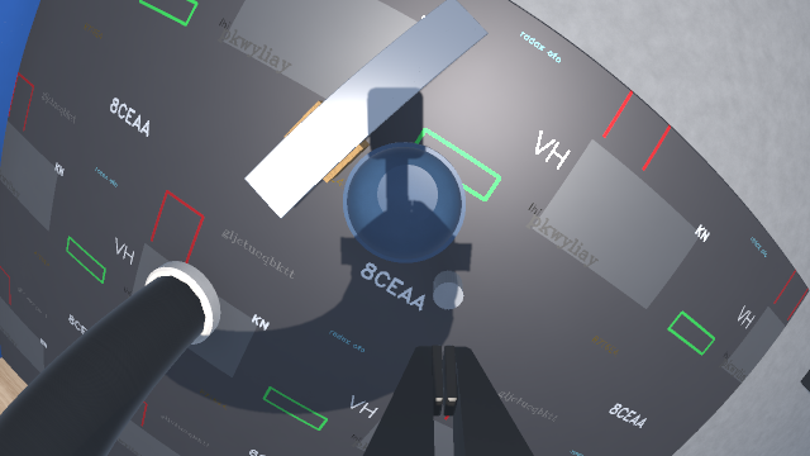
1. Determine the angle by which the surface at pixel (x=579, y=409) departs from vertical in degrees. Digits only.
90
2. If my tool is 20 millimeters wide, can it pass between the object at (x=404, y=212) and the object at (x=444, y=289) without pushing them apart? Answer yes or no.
yes
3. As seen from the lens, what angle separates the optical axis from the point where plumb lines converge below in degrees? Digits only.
17
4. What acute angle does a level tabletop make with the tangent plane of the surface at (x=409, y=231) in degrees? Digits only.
45
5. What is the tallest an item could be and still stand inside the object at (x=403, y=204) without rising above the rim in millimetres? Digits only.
35
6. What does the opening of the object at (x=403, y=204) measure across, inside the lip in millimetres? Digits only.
84
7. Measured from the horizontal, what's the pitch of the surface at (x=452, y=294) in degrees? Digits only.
0
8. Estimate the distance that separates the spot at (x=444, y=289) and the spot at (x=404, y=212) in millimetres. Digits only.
71
